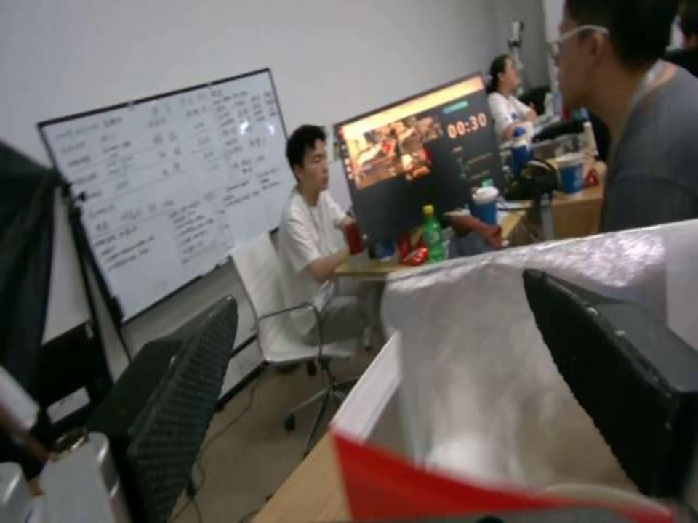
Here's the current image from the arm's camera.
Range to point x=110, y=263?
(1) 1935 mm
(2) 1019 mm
1
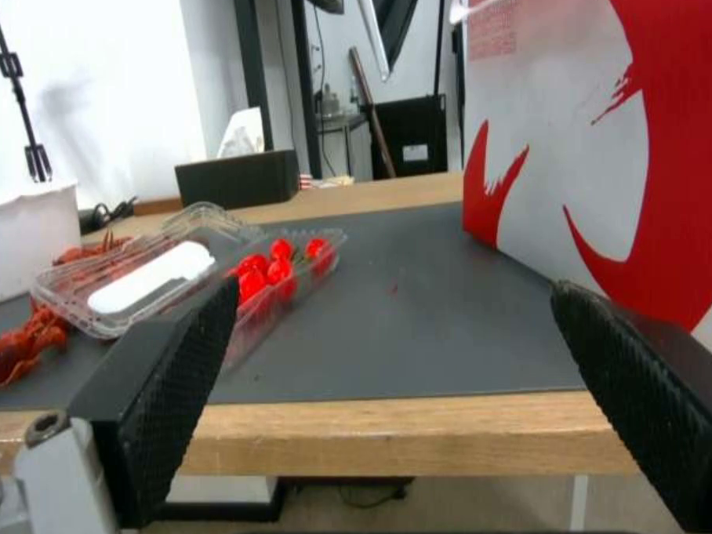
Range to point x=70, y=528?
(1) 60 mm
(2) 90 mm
1
